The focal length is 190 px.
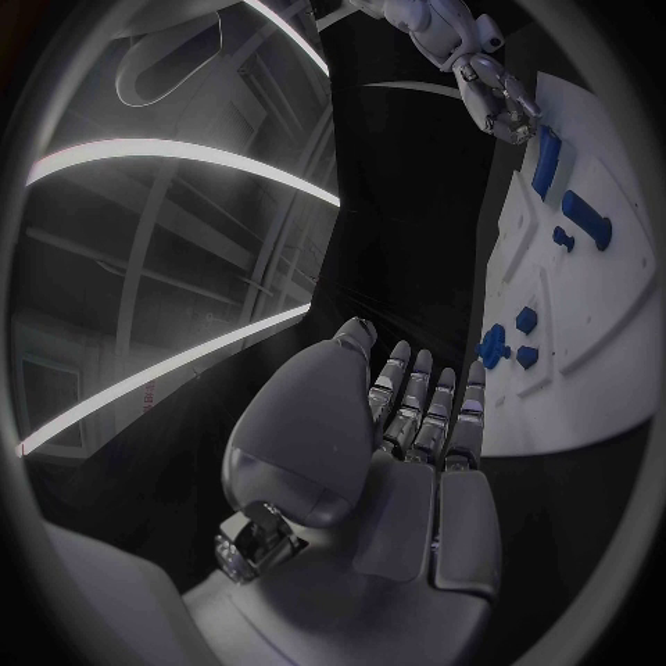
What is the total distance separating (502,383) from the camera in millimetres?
173

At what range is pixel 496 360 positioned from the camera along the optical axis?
201 mm

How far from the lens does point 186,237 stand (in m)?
1.764

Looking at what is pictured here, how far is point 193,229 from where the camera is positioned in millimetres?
1801
